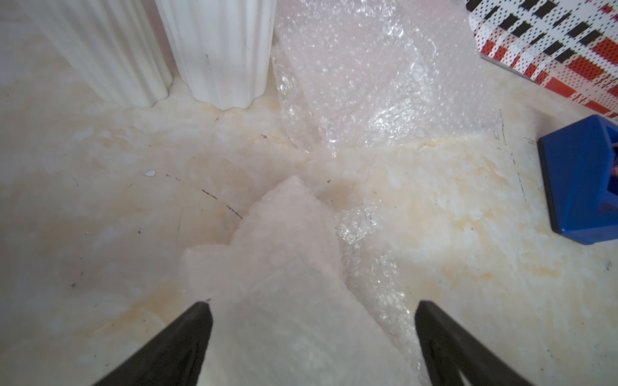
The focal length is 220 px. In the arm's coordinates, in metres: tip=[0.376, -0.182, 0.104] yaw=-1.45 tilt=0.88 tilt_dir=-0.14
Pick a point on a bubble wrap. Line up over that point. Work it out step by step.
Bubble wrap: at (380, 75)
Where the gripper would land: (278, 298)
Offset right in the picture ≈ 0.072 m
Offset up in the picture ≈ 0.176 m
Picture right, in the arm's axes = (cos(yaw), sin(yaw)) = (cos(-1.45), sin(-1.45)) = (0.121, -0.993)
Picture up, in the arm's axes = (-sin(yaw), cos(yaw)) = (0.993, 0.121)
Move = offset right · picture right + offset up · picture up = 0.072 · (0.121, -0.993) + 0.176 · (0.993, 0.121) = (0.183, -0.050) m
Goal = tip + move = (0.376, -0.182) + (0.183, -0.050) = (0.559, -0.232) m
Length of the move = √(0.183² + (-0.050)²) = 0.190 m
Lined up to begin with (within 0.02 m)? 0.190 ≥ 0.02, so no
